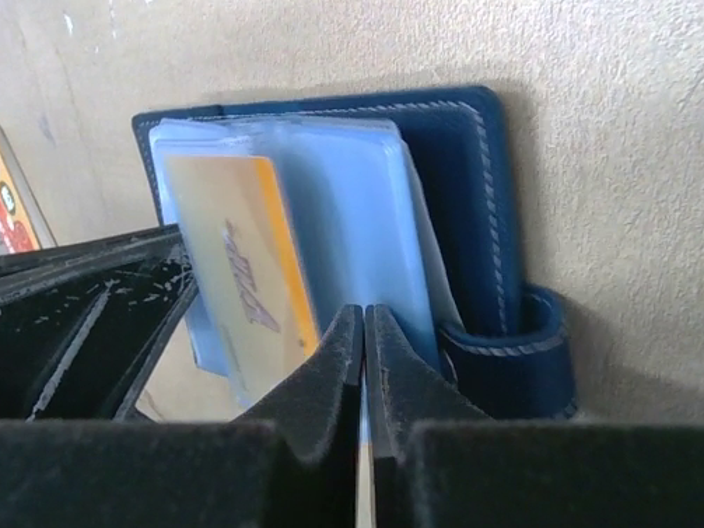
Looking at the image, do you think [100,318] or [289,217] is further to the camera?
[100,318]

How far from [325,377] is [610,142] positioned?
0.062m

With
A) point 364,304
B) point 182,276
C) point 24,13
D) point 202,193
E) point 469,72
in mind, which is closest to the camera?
point 469,72

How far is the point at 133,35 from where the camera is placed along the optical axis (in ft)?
0.688

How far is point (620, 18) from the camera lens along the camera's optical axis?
93 millimetres

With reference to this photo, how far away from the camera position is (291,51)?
0.502ft

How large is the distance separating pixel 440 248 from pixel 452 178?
16mm

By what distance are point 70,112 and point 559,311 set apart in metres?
0.246

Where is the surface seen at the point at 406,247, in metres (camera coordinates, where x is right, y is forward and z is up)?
(0.011, 0.125, 0.003)

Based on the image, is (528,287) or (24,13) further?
(24,13)

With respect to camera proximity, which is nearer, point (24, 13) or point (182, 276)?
point (182, 276)

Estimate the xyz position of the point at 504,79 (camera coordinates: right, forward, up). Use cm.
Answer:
(2.9, 11.2, 3.5)

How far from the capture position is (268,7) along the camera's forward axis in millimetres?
154

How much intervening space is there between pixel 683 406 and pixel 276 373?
0.110m

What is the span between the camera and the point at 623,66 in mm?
96

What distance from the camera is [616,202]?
0.347 feet

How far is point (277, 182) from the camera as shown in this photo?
14.7cm

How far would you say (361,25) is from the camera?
13.3cm

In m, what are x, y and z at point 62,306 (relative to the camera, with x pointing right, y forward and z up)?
(-0.083, 0.176, -0.012)

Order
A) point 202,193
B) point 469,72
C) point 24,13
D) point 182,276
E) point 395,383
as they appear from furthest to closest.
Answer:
point 24,13 > point 182,276 > point 202,193 > point 469,72 > point 395,383

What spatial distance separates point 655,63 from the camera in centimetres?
9.2

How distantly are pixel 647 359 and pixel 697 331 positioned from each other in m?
0.012
